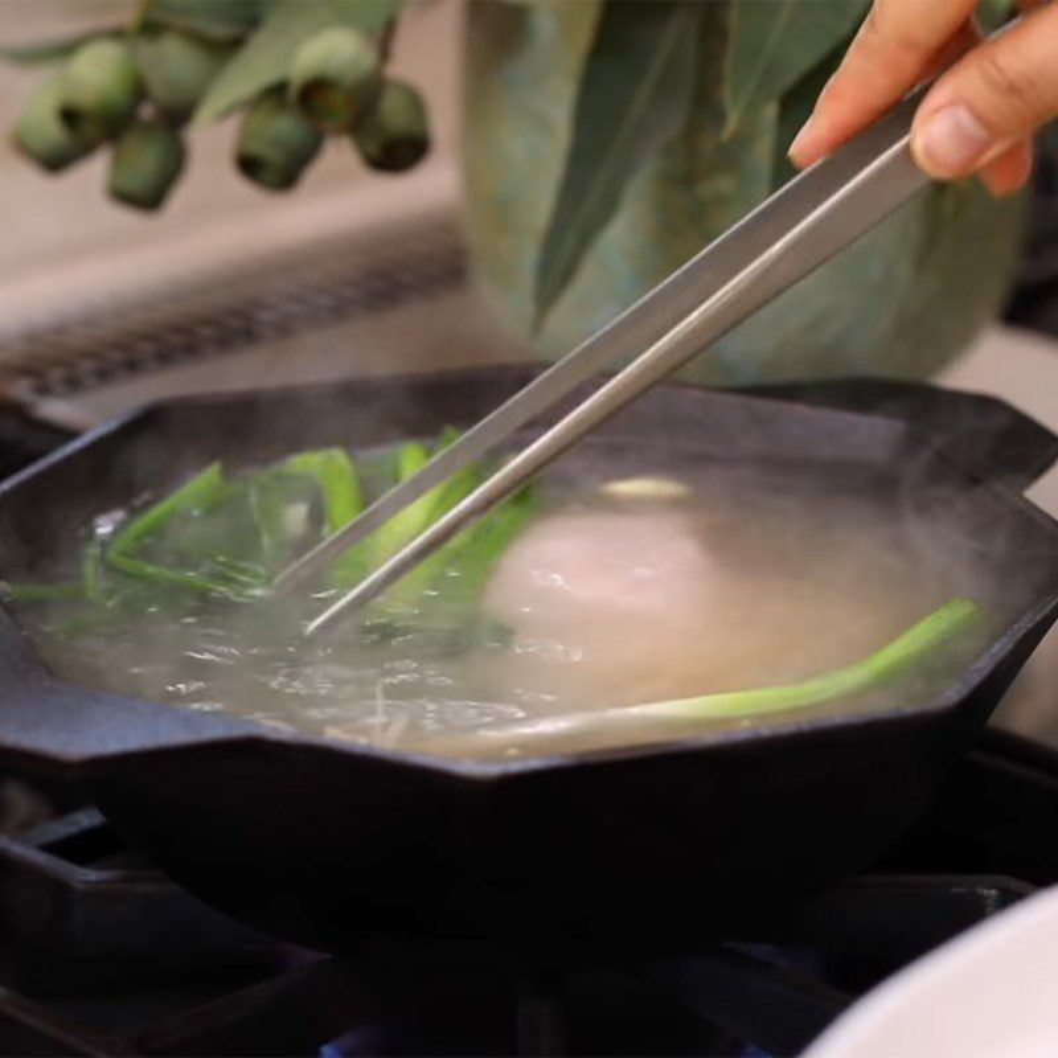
Estimate how far from the lens the green gum nut at (98,90) is.
A: 0.428 metres B: 0.872 metres C: 1.780 metres D: 3.631 metres
B
Estimate how far from the lens the green onion stalk at (773,697) is.
A: 0.612 metres B: 0.280 metres C: 1.336 metres D: 0.128 metres
A
To pick up the green gum nut at (98,90), how wide is it across?
A: 0.026 metres B: 0.053 metres
A
